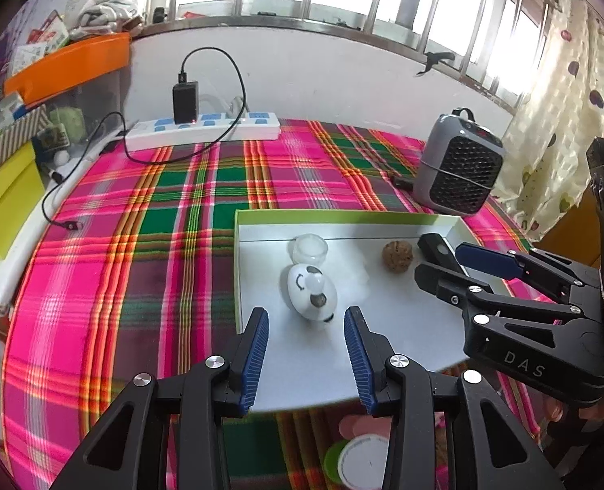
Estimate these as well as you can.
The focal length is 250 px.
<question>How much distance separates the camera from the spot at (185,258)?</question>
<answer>The camera is 192mm from the spot at (185,258).</answer>
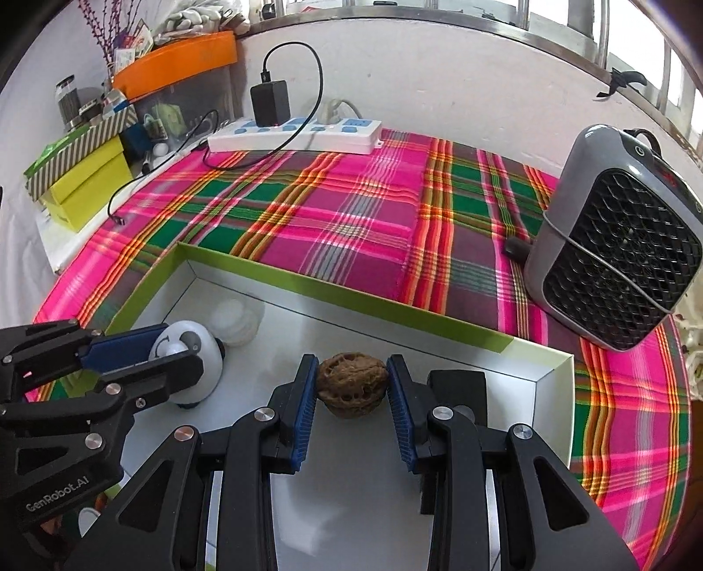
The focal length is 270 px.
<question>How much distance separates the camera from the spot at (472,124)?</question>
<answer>The camera is 332mm from the spot at (472,124).</answer>
